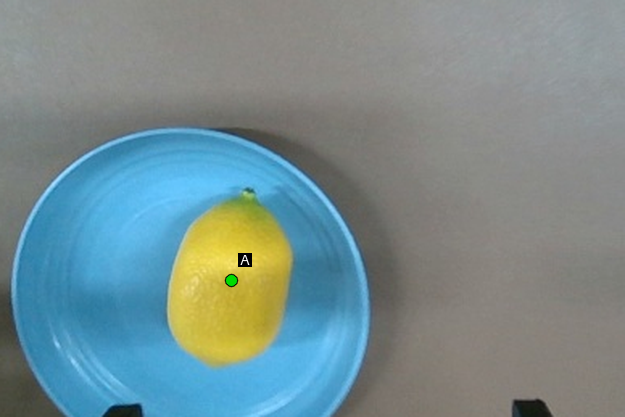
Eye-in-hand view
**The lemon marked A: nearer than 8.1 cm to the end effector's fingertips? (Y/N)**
N

